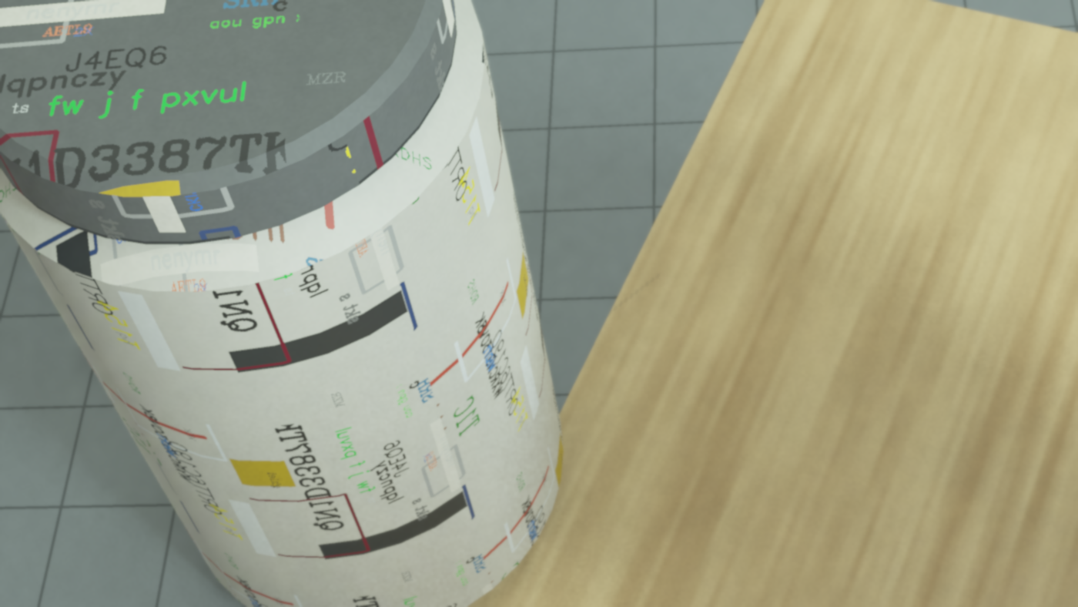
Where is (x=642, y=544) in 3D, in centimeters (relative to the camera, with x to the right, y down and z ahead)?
(2.2, 5.0, 36.3)

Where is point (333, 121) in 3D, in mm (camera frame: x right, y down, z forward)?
(-29, -25, 245)

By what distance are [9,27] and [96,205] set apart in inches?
1.42

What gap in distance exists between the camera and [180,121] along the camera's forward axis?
24.8 centimetres

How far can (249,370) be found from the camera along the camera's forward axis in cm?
27.2

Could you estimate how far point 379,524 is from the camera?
1.039 feet

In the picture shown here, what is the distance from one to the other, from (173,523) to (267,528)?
0.233ft

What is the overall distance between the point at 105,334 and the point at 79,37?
0.047 meters

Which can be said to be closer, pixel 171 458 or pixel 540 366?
pixel 171 458

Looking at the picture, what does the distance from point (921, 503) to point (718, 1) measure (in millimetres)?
153

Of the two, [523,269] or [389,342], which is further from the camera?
[523,269]

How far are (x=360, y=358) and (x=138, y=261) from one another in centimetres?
4.0

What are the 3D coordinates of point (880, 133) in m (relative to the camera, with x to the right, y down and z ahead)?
(0.082, -0.041, 0.420)

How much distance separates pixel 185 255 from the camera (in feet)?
0.835

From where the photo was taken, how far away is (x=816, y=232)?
405 mm

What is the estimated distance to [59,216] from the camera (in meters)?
0.255

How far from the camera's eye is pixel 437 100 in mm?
265

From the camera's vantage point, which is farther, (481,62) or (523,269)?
(523,269)

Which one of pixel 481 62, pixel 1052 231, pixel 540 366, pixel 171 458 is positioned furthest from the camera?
pixel 1052 231

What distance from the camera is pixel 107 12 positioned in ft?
0.861

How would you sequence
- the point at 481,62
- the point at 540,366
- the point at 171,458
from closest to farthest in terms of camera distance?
1. the point at 481,62
2. the point at 171,458
3. the point at 540,366

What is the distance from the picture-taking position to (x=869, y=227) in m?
0.404
